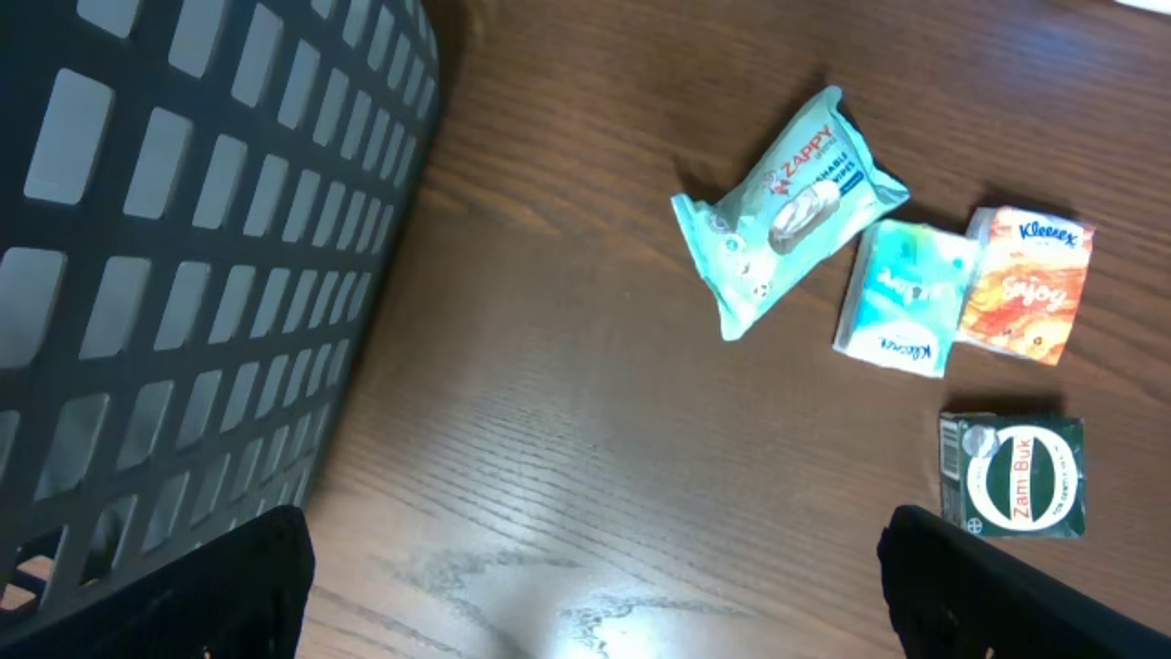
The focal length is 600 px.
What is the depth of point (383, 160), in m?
0.283
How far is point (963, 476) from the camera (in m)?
0.311
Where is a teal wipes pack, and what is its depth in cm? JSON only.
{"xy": [815, 193], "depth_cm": 29.6}
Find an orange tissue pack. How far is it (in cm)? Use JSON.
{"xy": [1031, 277], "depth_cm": 29.7}
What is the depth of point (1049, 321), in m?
0.297
